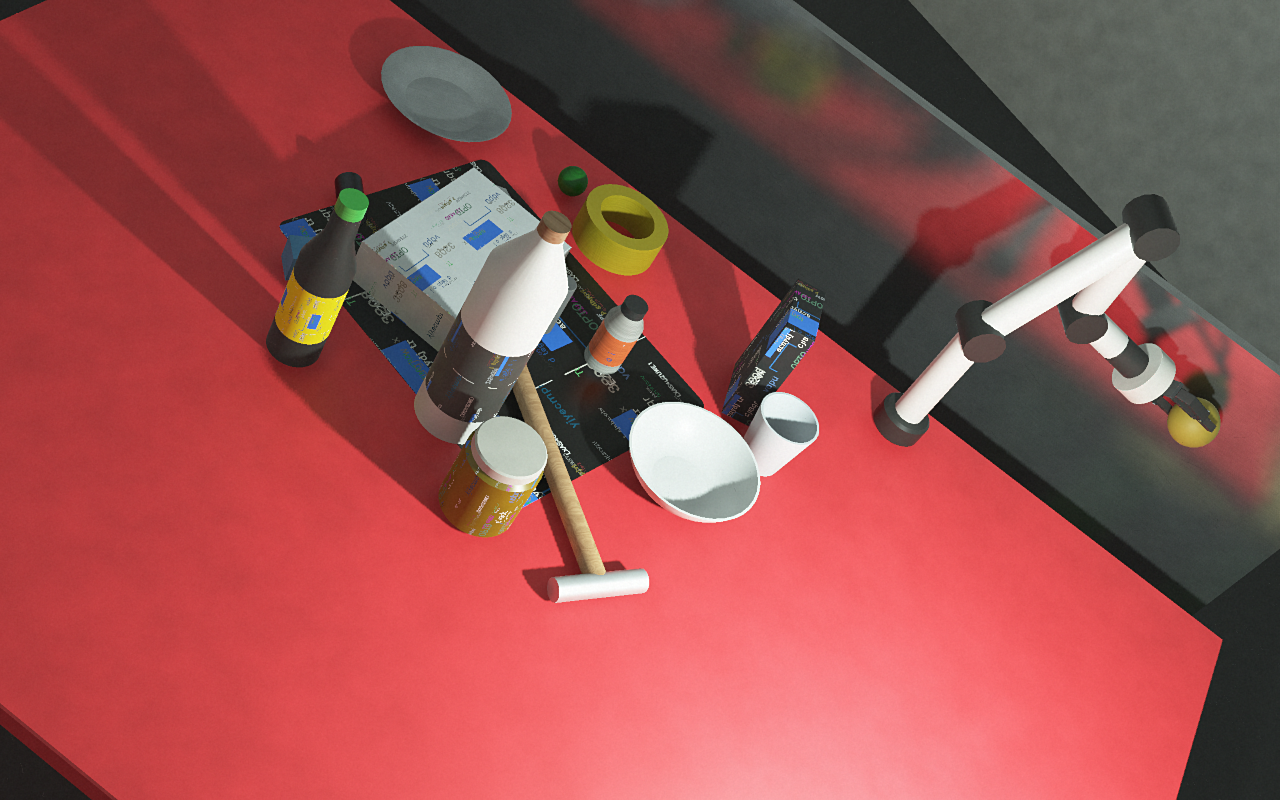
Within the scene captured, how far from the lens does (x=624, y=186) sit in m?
2.014

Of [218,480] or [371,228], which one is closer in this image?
[218,480]

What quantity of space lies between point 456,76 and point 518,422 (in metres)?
0.674

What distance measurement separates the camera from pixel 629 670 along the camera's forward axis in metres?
1.598

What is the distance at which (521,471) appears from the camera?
61.14 inches

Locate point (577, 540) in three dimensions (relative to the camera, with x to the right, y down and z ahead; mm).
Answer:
(-67, 150, 1648)

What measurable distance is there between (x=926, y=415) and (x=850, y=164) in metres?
0.370

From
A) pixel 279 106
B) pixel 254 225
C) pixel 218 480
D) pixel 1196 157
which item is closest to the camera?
pixel 218 480

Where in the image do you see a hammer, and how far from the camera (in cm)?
[573, 517], 166.1 cm

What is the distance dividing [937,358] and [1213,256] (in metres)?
2.454

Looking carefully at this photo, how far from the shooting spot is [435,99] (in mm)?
2030

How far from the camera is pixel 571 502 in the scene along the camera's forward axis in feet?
5.482

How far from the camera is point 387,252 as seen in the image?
1.736 metres

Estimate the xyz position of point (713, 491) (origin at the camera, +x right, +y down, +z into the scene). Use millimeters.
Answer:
(86, 107, 1801)

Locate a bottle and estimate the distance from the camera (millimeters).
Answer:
(495, 331), 1555 millimeters

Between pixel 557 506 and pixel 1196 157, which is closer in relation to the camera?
pixel 557 506

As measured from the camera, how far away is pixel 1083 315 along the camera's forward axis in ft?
6.229

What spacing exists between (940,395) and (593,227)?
0.487m

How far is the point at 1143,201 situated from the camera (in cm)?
175.5
